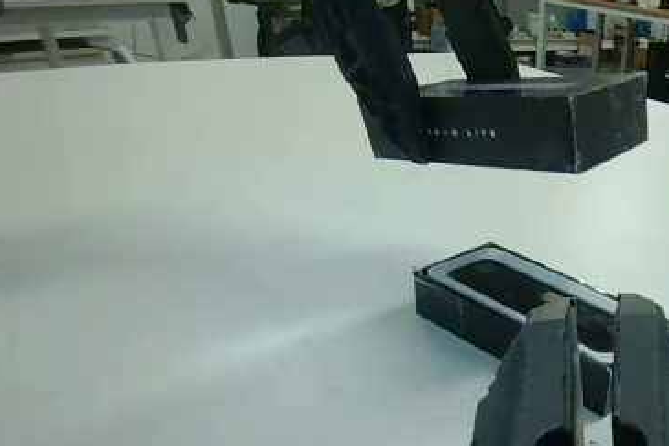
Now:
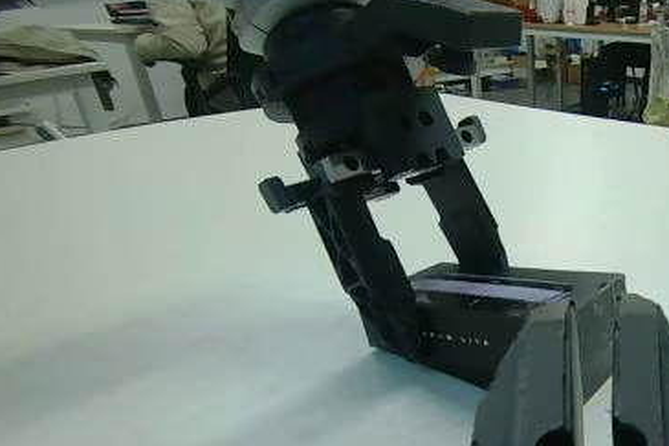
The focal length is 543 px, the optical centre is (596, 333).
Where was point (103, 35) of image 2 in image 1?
out of view
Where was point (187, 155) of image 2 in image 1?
[251, 93]
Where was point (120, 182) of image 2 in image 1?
[182, 112]
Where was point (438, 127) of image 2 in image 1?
moved
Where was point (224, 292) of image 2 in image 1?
[269, 235]
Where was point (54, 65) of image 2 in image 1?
out of view
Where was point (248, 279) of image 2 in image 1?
[294, 225]
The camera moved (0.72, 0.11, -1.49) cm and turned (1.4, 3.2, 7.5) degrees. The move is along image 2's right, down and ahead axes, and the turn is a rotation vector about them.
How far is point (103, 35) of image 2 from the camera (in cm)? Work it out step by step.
In image 1: out of view, so can't triangulate
Depth: about 209.0 cm
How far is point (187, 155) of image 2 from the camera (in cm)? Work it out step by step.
In image 1: (251, 93)
Lens distortion: small
Without the rotation = (251, 93) rotated by (-1.4, -3.2, -7.5) degrees = (182, 150)
Disparity in x = 182 - 187 = -5 px, too small to triangulate
Depth: about 55.3 cm
